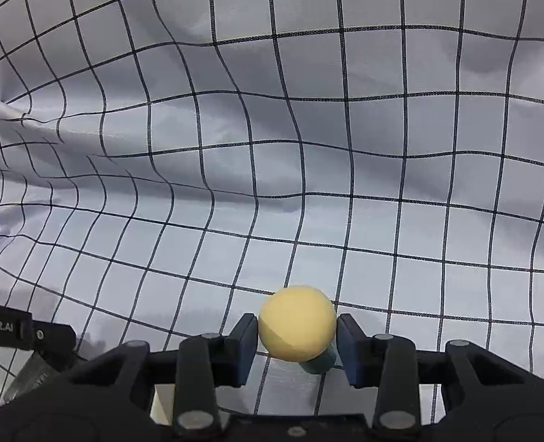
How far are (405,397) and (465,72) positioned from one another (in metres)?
0.183

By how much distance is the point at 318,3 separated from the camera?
155 millimetres

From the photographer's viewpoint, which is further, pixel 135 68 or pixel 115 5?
pixel 135 68

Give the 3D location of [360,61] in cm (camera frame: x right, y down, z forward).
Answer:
(4.8, -9.0, 17.3)

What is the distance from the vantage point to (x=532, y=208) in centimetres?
18.6

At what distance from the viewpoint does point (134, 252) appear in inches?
10.17

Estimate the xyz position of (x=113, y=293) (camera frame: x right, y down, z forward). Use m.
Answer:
(-0.121, 0.053, 0.239)

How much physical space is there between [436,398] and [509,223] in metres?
0.131

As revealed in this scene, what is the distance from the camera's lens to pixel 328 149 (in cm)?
22.2

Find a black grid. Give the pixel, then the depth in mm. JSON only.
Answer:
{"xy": [336, 141], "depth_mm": 216}

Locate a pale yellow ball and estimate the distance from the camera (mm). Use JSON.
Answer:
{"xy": [297, 323], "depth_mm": 125}

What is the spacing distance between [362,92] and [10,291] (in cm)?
33.1

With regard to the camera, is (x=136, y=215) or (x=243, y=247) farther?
(x=136, y=215)

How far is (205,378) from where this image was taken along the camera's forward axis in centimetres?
7.1

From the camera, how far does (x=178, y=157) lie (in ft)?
0.761

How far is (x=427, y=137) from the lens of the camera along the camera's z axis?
0.196 metres

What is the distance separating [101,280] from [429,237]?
0.250 metres

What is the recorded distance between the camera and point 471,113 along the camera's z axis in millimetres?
178

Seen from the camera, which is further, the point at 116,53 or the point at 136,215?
the point at 136,215
